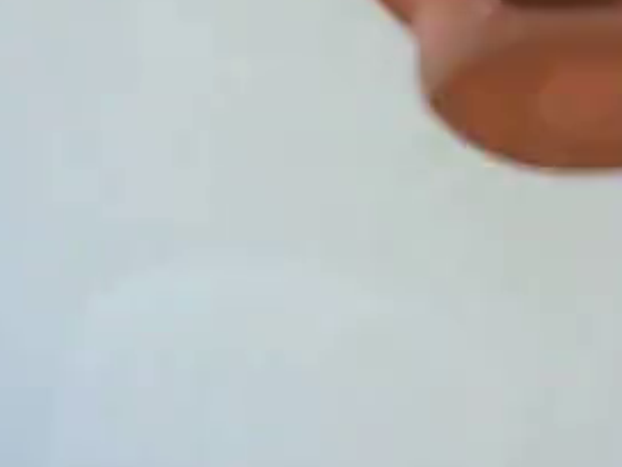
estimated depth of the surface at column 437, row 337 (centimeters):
25
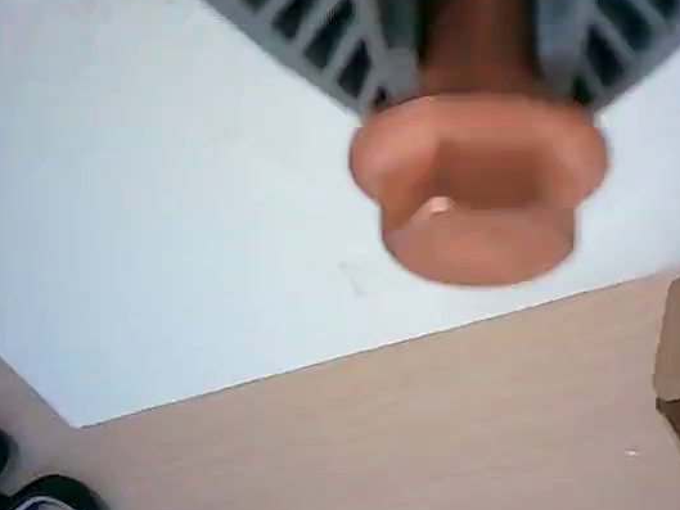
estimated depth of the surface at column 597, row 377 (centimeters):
24
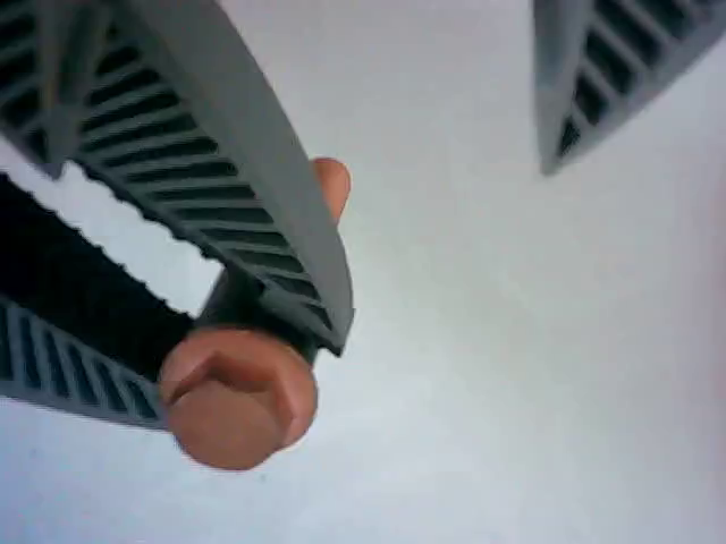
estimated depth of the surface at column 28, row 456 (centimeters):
20
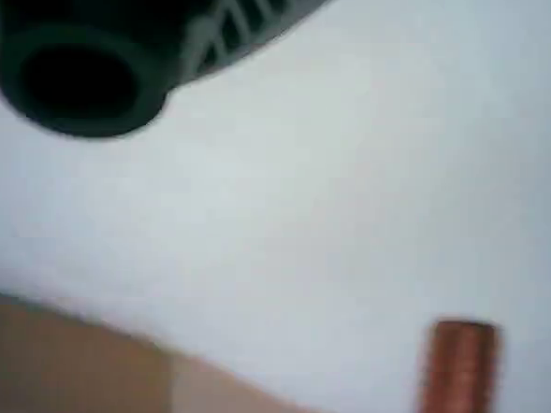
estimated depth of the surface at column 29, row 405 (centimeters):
22
